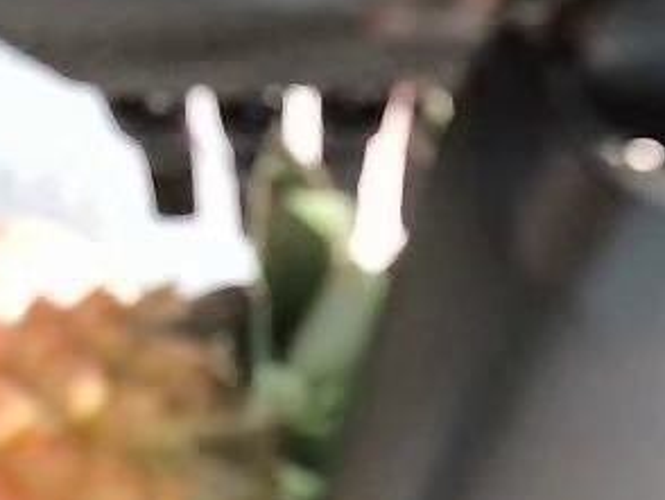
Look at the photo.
Depth comparison between pixel <116, 295> and pixel <245, 449>: which is farther?
pixel <116, 295>
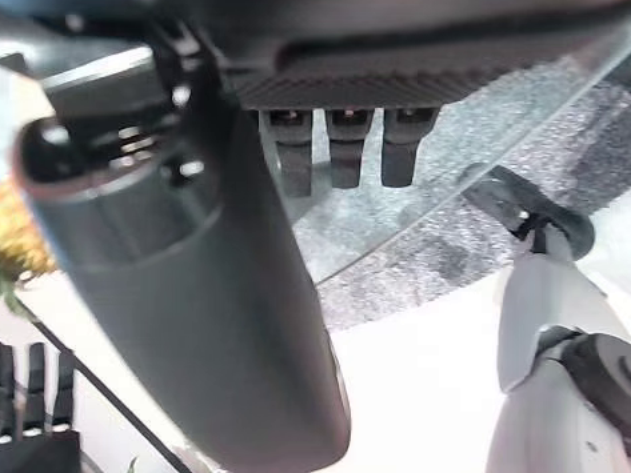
Depth comparison between pixel <331, 307> and pixel <220, 431>: which is farther?
pixel <331, 307>
